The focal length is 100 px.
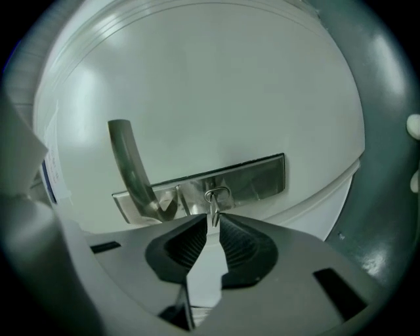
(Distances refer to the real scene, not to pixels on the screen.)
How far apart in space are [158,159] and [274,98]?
0.205 metres

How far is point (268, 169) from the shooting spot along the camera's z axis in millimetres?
151

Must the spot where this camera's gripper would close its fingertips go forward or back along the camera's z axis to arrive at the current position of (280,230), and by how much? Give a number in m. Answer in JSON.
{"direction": "back", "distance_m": 0.048}

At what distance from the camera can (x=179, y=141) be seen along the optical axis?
13.6 cm

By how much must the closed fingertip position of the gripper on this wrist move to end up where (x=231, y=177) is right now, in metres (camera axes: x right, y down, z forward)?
(0.038, -0.037, 0.041)

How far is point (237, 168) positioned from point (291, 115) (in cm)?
13.6

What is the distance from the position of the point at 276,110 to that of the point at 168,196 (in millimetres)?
221

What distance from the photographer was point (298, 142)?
0.148 metres

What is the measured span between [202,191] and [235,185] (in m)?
0.052

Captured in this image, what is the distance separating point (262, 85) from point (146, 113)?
18.2 centimetres

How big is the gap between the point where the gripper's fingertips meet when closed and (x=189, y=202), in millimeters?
51

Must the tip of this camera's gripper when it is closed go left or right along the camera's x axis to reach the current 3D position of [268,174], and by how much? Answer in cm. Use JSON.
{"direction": "right", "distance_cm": 10.3}

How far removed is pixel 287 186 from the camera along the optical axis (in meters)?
0.169

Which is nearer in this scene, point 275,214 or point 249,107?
point 249,107

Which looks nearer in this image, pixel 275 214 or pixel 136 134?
pixel 136 134

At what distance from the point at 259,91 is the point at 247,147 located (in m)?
0.092

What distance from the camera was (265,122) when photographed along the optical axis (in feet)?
0.447

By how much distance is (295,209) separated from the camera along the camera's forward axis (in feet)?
0.776

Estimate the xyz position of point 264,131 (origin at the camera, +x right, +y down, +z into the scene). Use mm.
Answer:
(83, -53, 140)

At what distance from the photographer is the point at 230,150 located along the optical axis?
0.472 ft

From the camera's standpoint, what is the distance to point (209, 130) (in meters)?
0.135

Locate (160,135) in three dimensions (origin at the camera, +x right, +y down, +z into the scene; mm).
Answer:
(-71, -44, 132)

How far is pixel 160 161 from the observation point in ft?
0.461

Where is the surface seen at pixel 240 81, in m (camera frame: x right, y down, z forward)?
(0.043, -0.125, 0.118)
